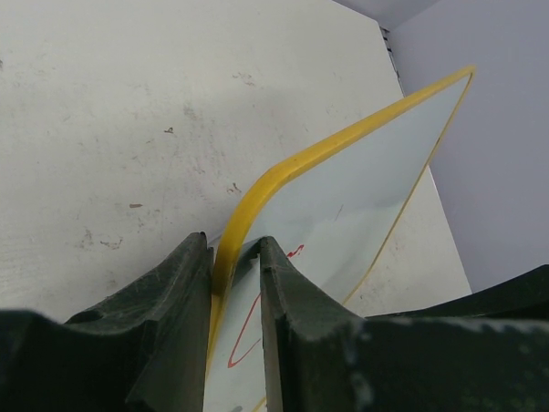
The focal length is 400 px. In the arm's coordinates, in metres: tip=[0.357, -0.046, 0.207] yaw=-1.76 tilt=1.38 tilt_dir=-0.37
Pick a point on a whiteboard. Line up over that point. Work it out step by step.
Whiteboard: pixel (325, 201)
Going straight down, the gripper lands at: (233, 243)
Error right in the image: about 0.045 m
Error up in the image: about 0.027 m
Image right, in the arm's axes = (cos(yaw), sin(yaw)) = (cos(-1.76), sin(-1.76)) = (-0.188, -0.982)
Image up, in the arm's axes = (-sin(yaw), cos(yaw)) = (0.982, -0.188)
Move = error right * image right + error up * image up = 0.045 * (-0.188, -0.982) + 0.027 * (0.982, -0.188) = (0.018, -0.049) m
Target = tip + move = (0.357, -0.046) + (0.018, -0.049) = (0.375, -0.095) m
Length of the move = sqrt(0.018^2 + (-0.049)^2) = 0.052 m
Lined up before moving (within 0.02 m)? 0.052 >= 0.02, so no
